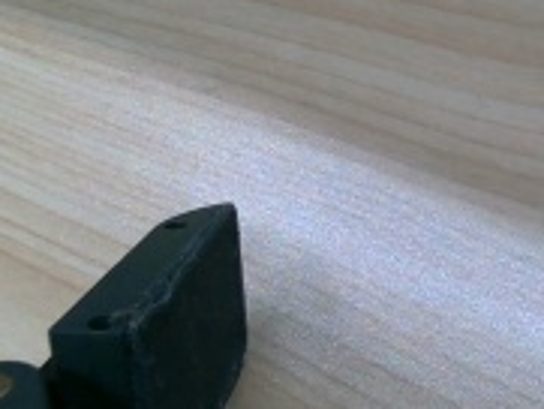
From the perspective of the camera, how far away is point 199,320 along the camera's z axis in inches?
3.11

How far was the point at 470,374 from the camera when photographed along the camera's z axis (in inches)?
3.82

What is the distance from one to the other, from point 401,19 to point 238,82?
37 mm

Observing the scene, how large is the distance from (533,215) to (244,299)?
51 millimetres

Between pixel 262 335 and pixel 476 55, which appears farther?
pixel 476 55

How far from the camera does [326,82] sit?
13.1 centimetres

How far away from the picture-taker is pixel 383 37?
135mm

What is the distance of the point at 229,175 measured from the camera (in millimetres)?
124

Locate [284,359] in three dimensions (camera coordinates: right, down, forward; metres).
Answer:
(0.002, 0.024, 0.104)

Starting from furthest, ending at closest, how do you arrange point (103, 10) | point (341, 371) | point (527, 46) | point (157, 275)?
point (103, 10), point (527, 46), point (341, 371), point (157, 275)

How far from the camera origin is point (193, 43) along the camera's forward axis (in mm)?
142

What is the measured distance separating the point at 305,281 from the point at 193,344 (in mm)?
36

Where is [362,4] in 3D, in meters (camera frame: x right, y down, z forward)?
(0.020, -0.043, 0.141)

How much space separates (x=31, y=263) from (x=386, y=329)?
0.06m

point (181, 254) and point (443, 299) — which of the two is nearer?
point (181, 254)

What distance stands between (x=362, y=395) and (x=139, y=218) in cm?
5.1

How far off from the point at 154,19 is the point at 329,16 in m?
0.04

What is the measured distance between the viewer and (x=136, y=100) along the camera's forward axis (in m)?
0.14

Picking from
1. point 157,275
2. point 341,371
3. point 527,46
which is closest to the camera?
point 157,275

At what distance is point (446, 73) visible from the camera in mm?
128

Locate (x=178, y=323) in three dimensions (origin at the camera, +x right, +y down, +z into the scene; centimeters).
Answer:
(-1.0, 1.3, 7.4)

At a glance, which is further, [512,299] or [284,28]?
[284,28]

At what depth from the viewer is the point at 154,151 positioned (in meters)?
0.13
